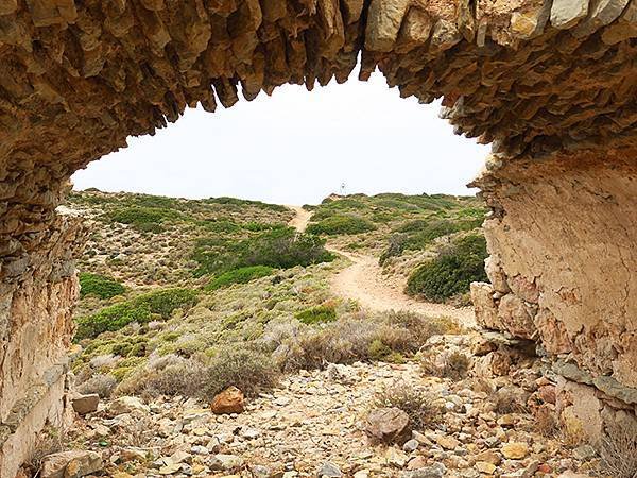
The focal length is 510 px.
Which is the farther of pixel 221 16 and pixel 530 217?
pixel 530 217

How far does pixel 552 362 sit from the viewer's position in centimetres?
594

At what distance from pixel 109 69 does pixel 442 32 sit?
5.65 feet

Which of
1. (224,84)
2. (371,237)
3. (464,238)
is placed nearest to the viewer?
(224,84)

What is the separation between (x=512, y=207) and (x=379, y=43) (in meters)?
3.95

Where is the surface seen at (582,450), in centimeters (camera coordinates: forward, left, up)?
(511, -266, -214)

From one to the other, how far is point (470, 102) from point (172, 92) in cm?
205

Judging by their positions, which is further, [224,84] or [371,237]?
[371,237]

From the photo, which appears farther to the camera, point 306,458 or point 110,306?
point 110,306

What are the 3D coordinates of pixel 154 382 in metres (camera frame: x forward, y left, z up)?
(8.59, 2.78, -2.44)

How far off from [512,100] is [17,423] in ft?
15.5

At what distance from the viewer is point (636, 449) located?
4.48 meters

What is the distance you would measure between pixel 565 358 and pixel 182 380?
19.0 ft

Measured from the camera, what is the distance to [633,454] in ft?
14.6

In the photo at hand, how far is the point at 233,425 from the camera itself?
6.75 m

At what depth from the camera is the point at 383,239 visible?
3066 centimetres

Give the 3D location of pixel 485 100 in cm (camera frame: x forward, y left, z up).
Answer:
(355, -117, 97)

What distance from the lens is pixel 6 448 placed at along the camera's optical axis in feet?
14.0

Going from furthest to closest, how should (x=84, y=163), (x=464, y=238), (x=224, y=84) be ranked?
(x=464, y=238), (x=84, y=163), (x=224, y=84)

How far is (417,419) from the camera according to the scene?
244 inches

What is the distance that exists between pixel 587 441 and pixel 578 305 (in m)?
1.40

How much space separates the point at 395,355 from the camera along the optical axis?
953 cm

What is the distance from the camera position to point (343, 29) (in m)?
2.54
